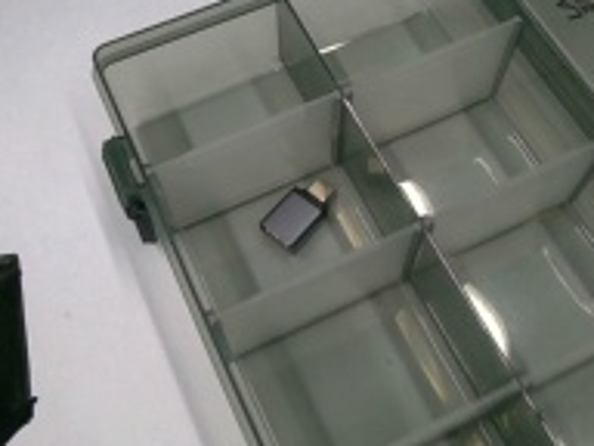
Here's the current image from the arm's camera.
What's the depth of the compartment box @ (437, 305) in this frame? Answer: 20.0 cm
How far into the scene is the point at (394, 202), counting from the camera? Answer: 20.0 cm
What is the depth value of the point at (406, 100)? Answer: 22.4 cm
